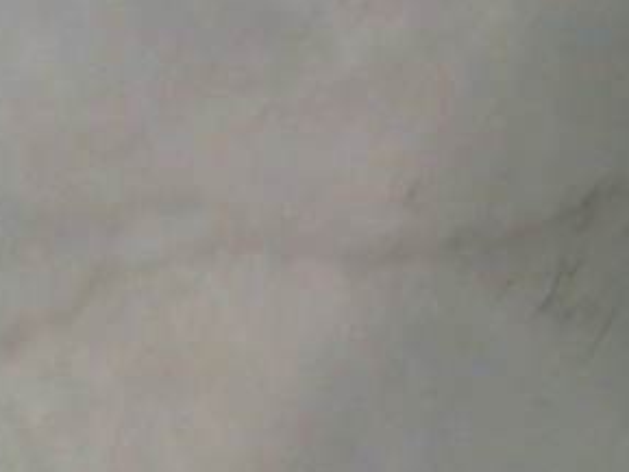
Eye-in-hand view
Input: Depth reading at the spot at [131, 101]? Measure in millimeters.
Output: 238 millimetres, roughly.
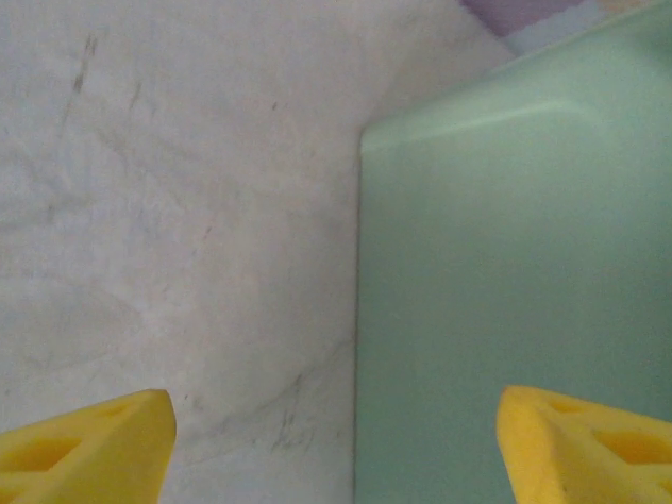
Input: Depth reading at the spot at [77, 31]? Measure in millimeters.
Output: 174 millimetres, roughly.
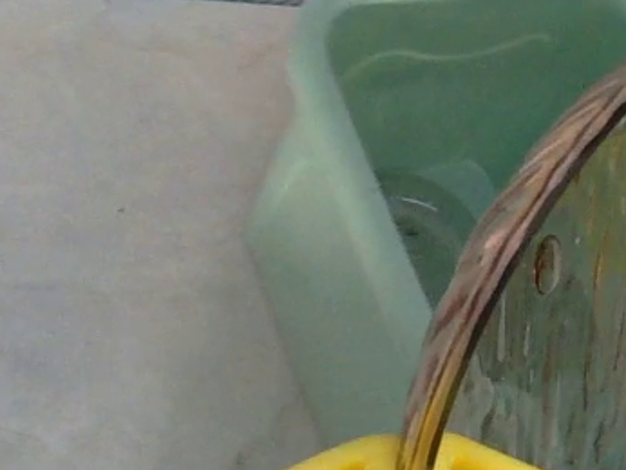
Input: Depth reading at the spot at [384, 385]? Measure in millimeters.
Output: 310 millimetres, roughly.
